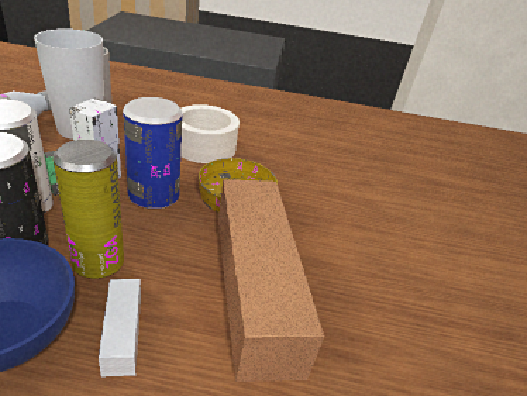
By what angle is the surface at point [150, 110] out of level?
approx. 0 degrees
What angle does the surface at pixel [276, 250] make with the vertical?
approx. 90 degrees
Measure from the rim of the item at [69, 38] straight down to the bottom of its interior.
approx. 13.4 cm
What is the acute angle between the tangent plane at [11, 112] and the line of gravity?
approx. 90 degrees
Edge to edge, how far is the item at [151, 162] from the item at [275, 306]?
approx. 6.3 cm
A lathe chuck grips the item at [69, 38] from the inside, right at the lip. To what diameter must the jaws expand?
approx. 8.6 cm
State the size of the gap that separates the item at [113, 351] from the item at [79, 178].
approx. 2.7 cm
